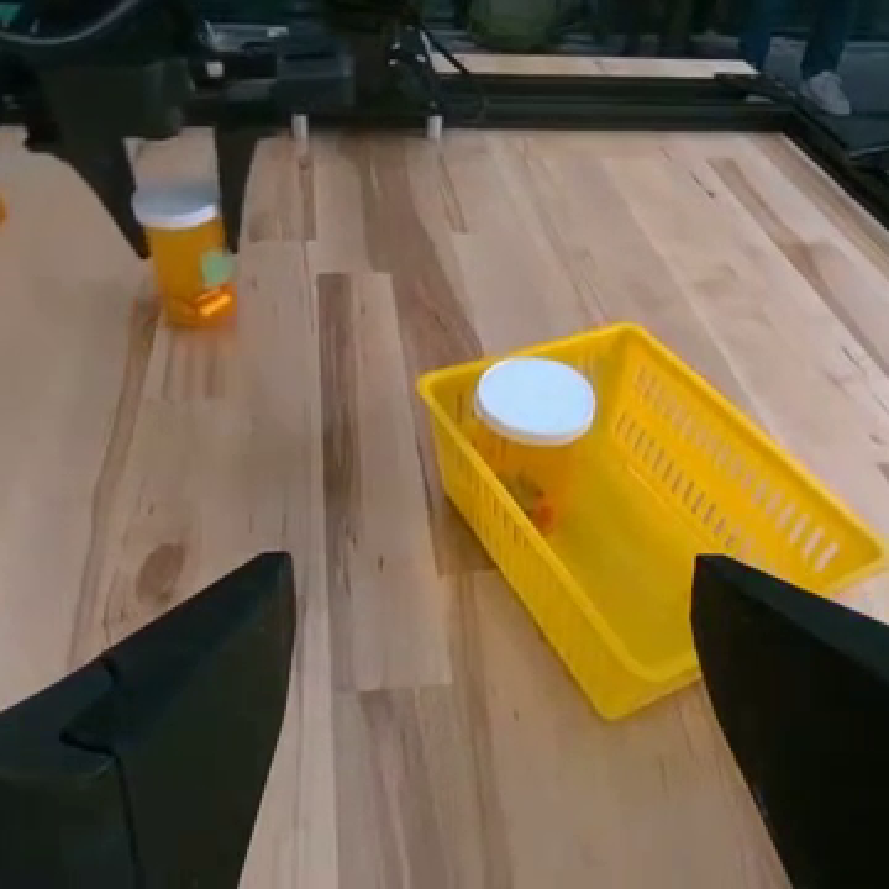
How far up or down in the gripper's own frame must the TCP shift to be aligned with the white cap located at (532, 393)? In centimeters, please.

Move 3.2 centimeters down.

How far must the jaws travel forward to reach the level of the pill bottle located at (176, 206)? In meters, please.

Around 0.308 meters forward.

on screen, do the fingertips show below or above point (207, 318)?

In the photo, the fingertips are below point (207, 318).

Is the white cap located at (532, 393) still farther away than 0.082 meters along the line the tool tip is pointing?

Yes.

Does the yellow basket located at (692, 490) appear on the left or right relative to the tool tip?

right

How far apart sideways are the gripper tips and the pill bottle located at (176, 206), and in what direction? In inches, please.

Should be 5.3 inches to the left.

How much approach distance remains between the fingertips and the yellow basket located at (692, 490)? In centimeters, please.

Estimated 22.2 centimeters.

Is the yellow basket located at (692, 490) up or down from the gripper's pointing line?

It's down in the gripper's frame.

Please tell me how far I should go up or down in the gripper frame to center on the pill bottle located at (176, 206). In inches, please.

It's 1.2 inches up in the gripper's frame.

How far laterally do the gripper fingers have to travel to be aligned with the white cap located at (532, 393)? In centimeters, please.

2.8 centimeters to the right.

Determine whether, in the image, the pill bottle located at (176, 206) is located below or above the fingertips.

In the image, the pill bottle located at (176, 206) is above the fingertips.

